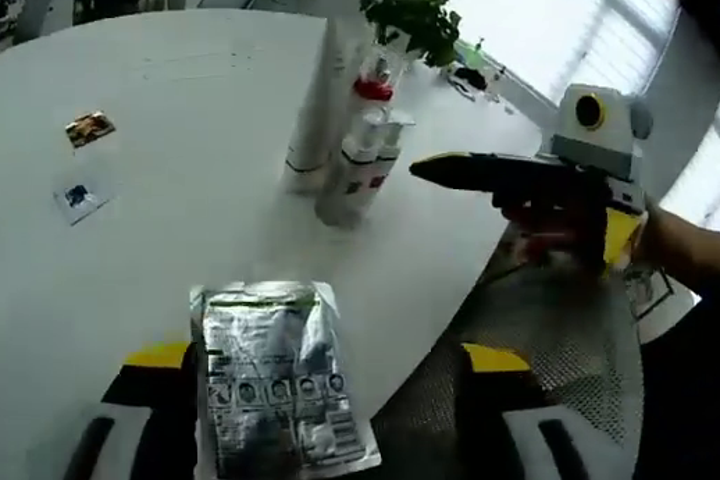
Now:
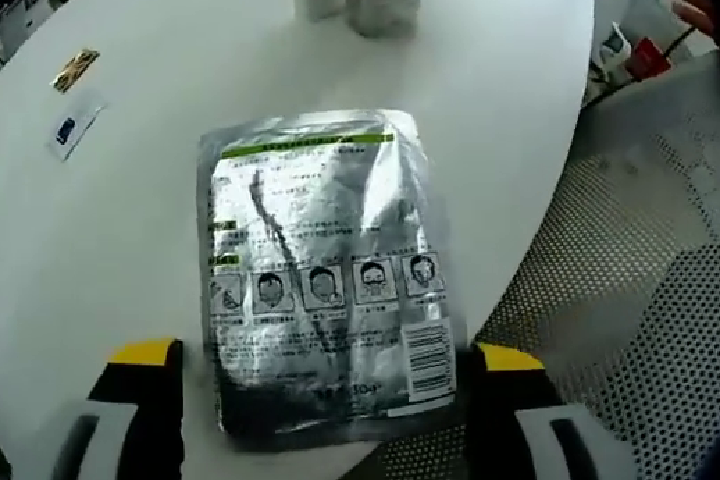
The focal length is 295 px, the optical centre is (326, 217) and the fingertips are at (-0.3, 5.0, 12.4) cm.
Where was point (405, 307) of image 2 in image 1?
[327, 402]
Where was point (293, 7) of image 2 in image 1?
[283, 170]
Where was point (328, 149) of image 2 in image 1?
[279, 309]
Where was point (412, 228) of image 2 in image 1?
[329, 359]
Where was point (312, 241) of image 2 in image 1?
[271, 366]
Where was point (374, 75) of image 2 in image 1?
[323, 250]
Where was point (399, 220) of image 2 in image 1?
[322, 354]
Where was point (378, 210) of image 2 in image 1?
[309, 349]
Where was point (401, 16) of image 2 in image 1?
[355, 210]
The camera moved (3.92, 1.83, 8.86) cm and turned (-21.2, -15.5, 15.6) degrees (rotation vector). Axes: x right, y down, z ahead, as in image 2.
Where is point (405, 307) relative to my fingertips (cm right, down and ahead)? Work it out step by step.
Match in image 1: (327, 402)
Lens distortion: too large to triangulate
Depth ≈ 11.8 cm
Right of the camera ≈ 3.4 cm
Down from the camera ≈ 3.8 cm
From the fingertips = (right, down, depth) - fingertips = (3.4, 3.8, 11.8) - (-0.3, 5.0, 12.4) = (3.7, -1.2, -0.6) cm
Is that point where the fingertips would close? maybe
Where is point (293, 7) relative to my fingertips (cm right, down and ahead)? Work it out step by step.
Match in image 1: (283, 170)
Lens distortion: too large to triangulate
Depth ≈ 19.6 cm
Right of the camera ≈ -2.7 cm
Down from the camera ≈ -17.2 cm
From the fingertips = (right, down, depth) - fingertips = (-2.7, -17.2, 19.6) - (-0.3, 5.0, 12.4) = (-2.4, -22.2, 7.2) cm
Is that point where the fingertips would close? no
